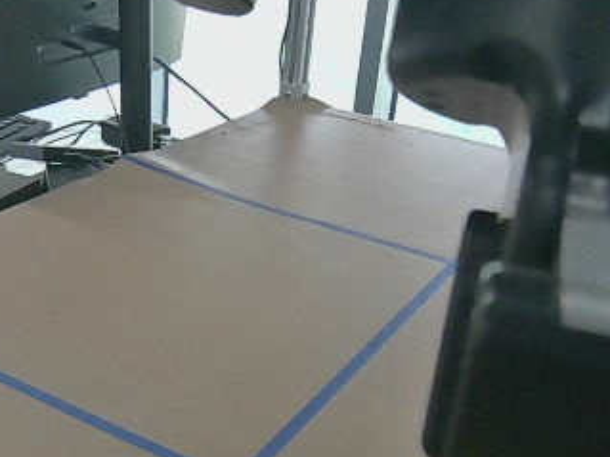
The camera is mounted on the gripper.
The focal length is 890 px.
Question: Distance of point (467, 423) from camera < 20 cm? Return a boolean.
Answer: true

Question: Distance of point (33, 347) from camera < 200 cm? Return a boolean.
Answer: true

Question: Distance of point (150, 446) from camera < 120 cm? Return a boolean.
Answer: true

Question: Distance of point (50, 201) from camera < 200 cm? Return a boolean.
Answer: true

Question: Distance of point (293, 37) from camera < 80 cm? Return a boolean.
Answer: false

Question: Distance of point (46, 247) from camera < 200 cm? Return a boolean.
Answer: true

